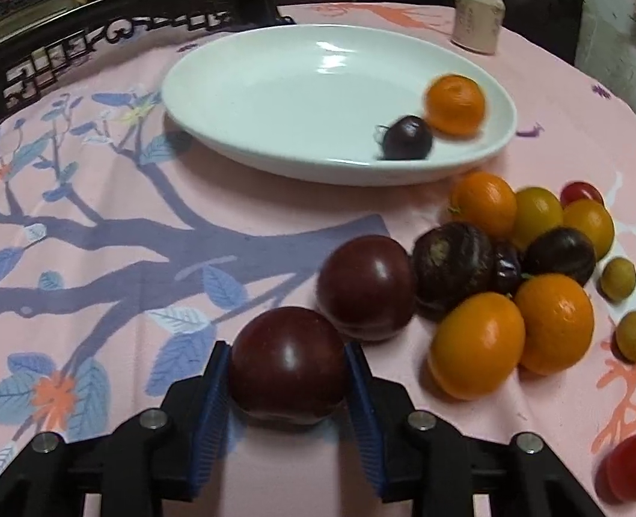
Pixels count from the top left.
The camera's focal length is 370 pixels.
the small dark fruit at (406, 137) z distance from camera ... 18.7 cm
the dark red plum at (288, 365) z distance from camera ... 10.1 cm
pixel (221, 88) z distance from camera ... 26.6 cm
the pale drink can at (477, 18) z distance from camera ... 36.5 cm
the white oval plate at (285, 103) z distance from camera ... 26.2 cm
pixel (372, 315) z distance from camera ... 12.8 cm
